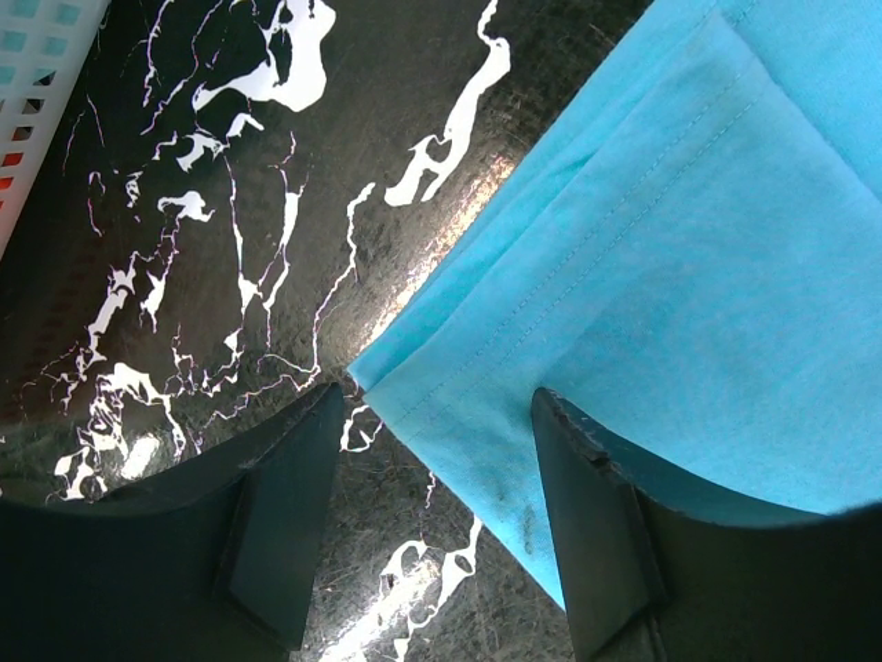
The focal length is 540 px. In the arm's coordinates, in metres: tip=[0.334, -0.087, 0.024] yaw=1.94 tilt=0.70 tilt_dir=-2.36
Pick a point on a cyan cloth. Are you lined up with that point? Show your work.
Cyan cloth: at (671, 268)
Going straight down, the gripper lands at: (446, 395)
Gap right in the picture ~ 0.057 m
Gap up in the picture ~ 0.040 m
Picture right, in the arm's axes = (cos(yaw), sin(yaw)) = (cos(1.94), sin(1.94)) = (-0.361, 0.933)
Picture up, in the arm's axes = (-sin(yaw), cos(yaw)) = (-0.933, -0.361)
Move = gap right * picture right + gap up * picture up = 0.057 * (-0.361, 0.933) + 0.040 * (-0.933, -0.361) = (-0.058, 0.039) m
New position = tip + move = (0.334, -0.087) + (-0.058, 0.039) = (0.276, -0.048) m
Distance to move = sqrt((-0.058)**2 + 0.039**2) = 0.070 m
Lined up (within 0.02 m)? 0.070 >= 0.02, so no
